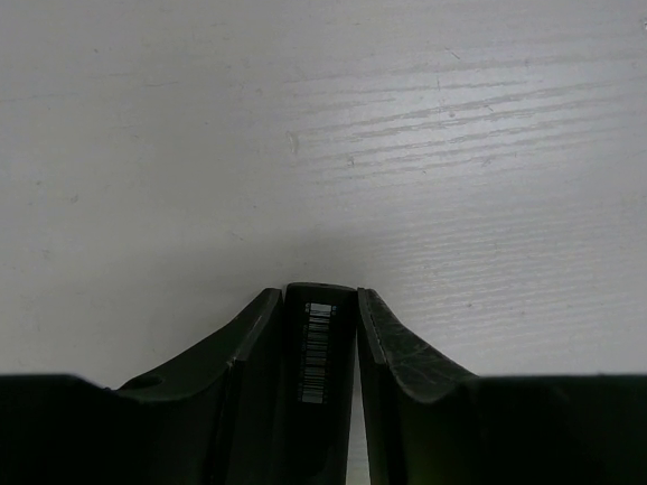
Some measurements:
[request] Check whether the distance from the camera to the point at (289, 17) exceeds 300 millimetres.
[reply] No
[request] Check whether the distance from the camera to the point at (245, 354) exceeds 50 millimetres.
[reply] Yes
[request] Check whether the distance from the camera to the point at (334, 305) exceeds 230 millimetres.
[reply] No
[request] Check whether the distance from the camera to the point at (238, 1) exceeds 90 millimetres.
[reply] Yes
